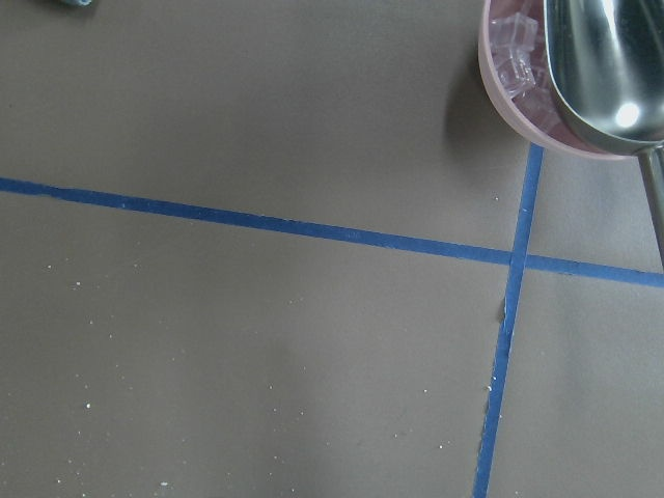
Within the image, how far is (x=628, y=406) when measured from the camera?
1.143 ft

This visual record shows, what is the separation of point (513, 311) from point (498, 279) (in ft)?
0.08

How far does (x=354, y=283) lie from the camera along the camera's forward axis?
0.35 meters

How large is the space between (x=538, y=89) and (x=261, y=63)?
7.38 inches

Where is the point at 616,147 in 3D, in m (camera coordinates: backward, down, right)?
(-0.254, -0.053, 0.150)

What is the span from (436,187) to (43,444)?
0.35 metres

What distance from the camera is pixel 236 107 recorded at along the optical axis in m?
0.34

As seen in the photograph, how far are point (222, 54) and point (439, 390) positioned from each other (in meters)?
0.29

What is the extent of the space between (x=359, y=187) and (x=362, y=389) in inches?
5.80

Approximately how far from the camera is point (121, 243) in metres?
0.35

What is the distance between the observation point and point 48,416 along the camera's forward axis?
13.94 inches

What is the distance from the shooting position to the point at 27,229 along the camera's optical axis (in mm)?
350

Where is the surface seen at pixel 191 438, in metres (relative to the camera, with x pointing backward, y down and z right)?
(-0.353, 0.141, -0.104)

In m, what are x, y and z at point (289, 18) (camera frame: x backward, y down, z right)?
(-0.342, -0.164, -0.031)

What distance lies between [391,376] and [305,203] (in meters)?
0.14

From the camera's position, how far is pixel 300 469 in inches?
13.90

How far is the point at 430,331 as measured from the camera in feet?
1.14

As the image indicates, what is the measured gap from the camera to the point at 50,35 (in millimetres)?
345
